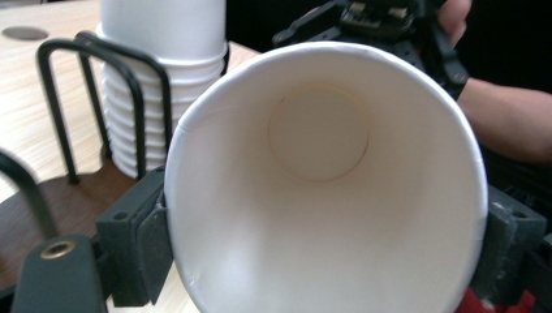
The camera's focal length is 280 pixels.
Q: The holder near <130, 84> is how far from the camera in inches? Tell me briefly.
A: The depth is 6.1 in.
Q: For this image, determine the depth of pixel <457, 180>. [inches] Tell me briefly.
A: Estimated at 2.9 in.
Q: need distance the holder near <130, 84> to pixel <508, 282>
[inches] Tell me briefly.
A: Around 7.0 in, point to point.
